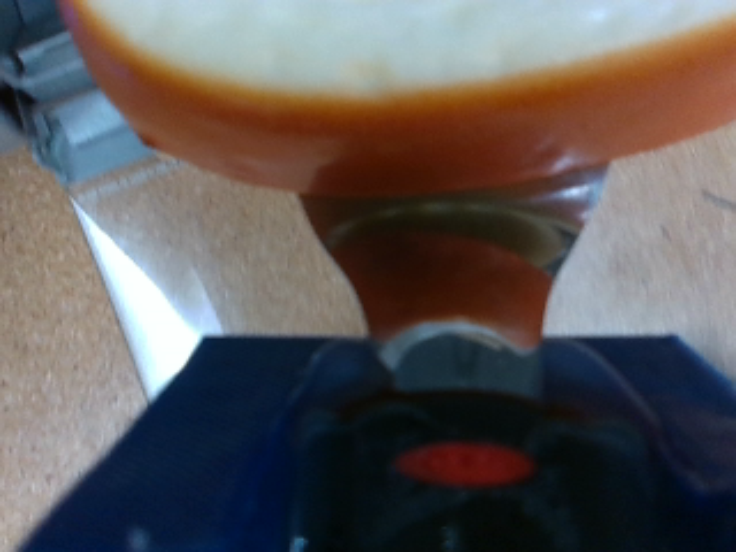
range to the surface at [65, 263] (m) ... 0.285
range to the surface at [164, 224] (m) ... 0.285
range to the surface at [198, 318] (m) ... 0.280
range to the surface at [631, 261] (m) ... 0.279
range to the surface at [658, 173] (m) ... 0.282
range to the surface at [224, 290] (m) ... 0.281
